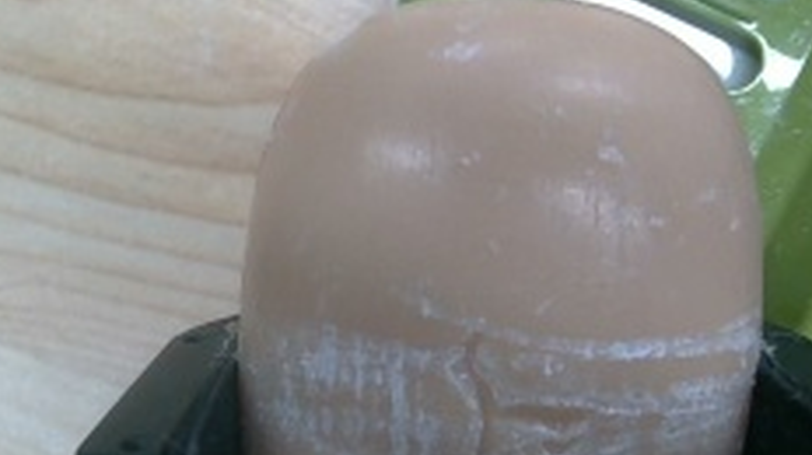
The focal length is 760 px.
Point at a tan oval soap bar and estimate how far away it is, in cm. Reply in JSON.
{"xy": [498, 316], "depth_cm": 7.0}
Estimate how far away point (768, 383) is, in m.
0.084
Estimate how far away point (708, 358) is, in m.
0.077
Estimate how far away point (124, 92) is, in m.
0.155
